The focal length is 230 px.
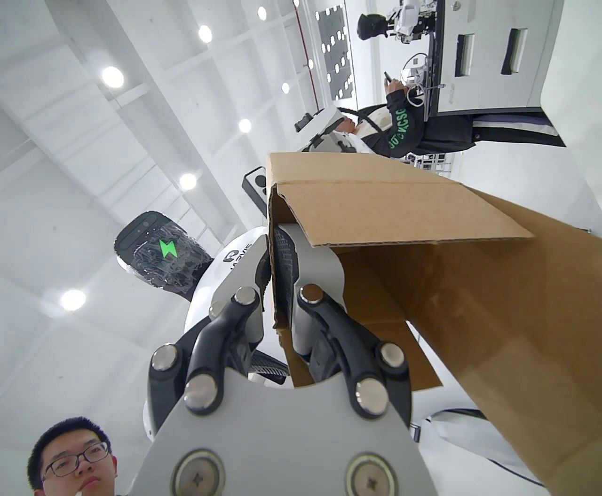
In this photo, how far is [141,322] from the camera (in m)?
2.949

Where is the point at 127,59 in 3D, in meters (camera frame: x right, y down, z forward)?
(-1.955, -2.214, 2.579)

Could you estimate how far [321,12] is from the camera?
5.143 meters

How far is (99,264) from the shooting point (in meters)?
2.532

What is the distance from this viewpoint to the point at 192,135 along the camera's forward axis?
123.69 inches

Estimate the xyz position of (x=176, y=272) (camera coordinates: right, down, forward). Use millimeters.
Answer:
(-248, 68, 495)

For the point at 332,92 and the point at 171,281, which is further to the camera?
the point at 332,92

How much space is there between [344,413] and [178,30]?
446.1 cm

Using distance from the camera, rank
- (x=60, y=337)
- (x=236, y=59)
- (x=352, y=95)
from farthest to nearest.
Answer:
1. (x=352, y=95)
2. (x=236, y=59)
3. (x=60, y=337)

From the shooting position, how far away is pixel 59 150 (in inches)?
79.61

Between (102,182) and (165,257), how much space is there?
8.513ft

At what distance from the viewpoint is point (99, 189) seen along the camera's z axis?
2.309 m

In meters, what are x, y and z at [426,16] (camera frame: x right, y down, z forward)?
(0.901, -1.463, 1.310)

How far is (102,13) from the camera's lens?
2.248m

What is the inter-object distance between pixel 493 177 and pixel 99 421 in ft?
19.961

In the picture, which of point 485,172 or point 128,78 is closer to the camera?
point 128,78

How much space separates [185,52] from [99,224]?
2.661m

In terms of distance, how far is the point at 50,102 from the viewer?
1.920 metres

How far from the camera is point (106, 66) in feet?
8.120

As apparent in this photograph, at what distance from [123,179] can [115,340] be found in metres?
1.937

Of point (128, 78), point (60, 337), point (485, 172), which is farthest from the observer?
point (485, 172)

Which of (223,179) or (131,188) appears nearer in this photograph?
(131,188)

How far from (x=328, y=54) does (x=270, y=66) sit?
78.67 inches
